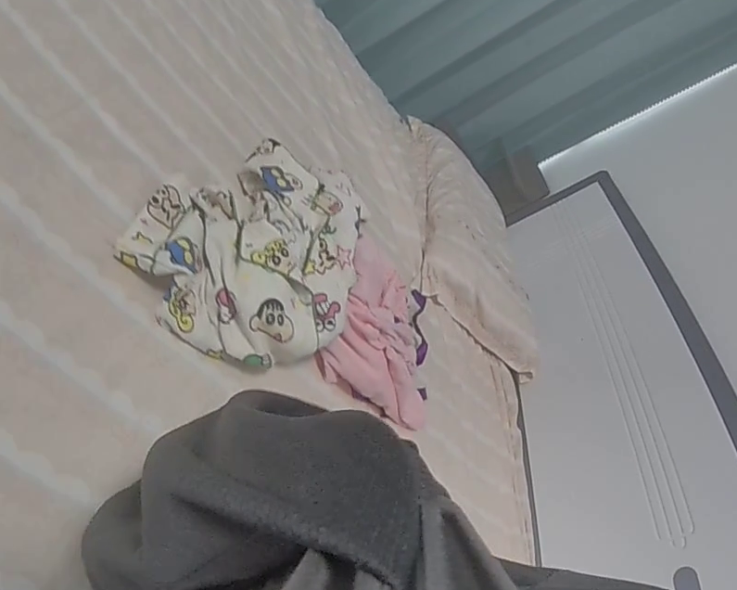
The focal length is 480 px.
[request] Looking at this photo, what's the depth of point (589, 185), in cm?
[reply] 142.9cm
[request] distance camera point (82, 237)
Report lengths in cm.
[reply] 37.4cm
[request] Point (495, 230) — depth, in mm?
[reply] 1323mm
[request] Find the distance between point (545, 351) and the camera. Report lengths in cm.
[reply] 110.9cm
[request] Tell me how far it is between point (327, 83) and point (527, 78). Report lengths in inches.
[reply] 36.6in
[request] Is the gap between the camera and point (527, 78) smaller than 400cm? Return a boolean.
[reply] True
